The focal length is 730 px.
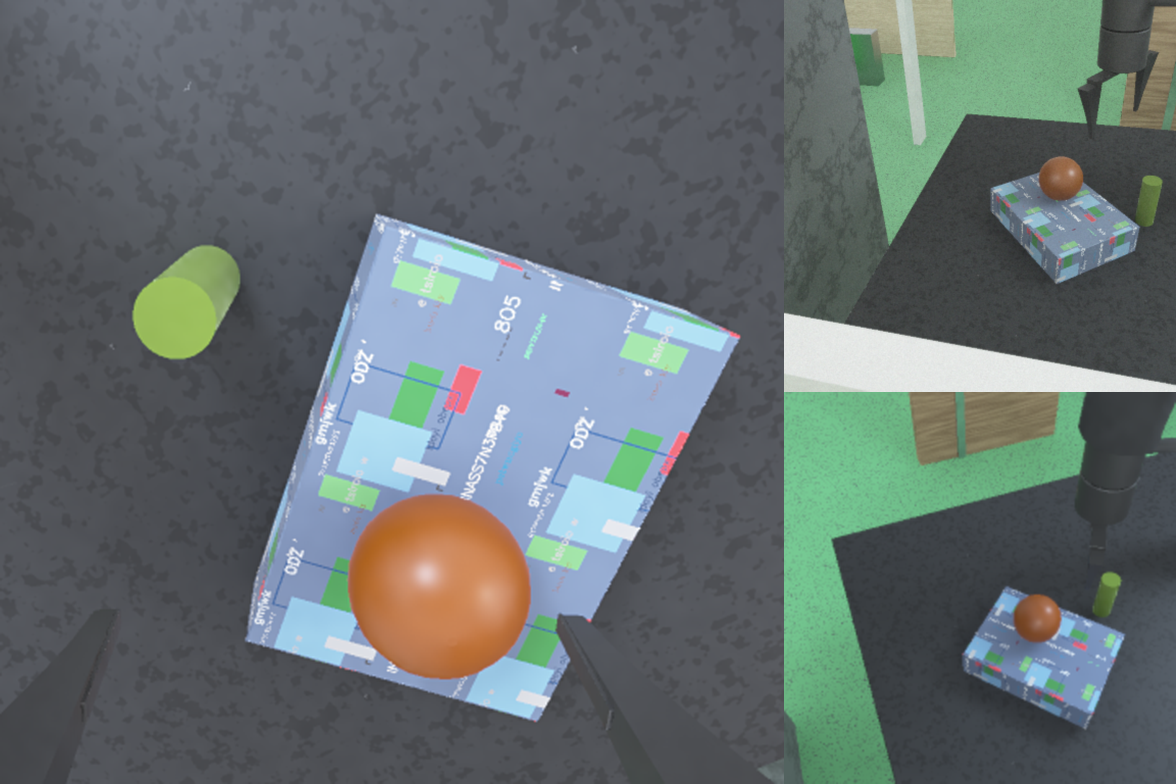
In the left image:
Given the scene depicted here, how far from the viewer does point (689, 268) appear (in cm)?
33.1

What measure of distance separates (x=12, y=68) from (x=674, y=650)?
41.3cm

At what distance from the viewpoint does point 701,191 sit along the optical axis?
32.1 cm

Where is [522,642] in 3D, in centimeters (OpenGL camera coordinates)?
(5.5, -11.0, -33.0)

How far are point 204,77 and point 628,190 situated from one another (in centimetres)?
17.9

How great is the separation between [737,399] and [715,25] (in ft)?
0.512

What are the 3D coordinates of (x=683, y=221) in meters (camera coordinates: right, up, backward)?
(0.119, 0.071, -0.324)

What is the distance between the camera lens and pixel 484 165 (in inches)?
12.12

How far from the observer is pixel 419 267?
271 mm

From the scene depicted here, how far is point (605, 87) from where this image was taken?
0.303m

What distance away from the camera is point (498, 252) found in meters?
0.318

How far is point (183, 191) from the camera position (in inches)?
11.74

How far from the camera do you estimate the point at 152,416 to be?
329 mm

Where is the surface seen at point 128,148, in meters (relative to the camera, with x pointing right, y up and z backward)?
(-0.110, 0.101, -0.290)

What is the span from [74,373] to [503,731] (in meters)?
0.294

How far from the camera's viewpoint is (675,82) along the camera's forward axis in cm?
30.5
